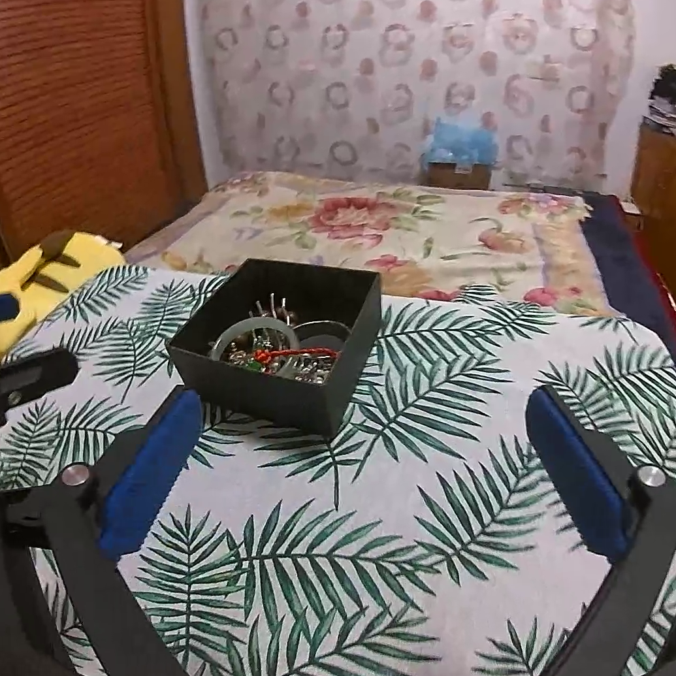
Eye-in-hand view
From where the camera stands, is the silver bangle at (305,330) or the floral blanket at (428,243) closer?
The silver bangle.
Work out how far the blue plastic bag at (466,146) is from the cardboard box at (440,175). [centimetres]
23.9 cm.
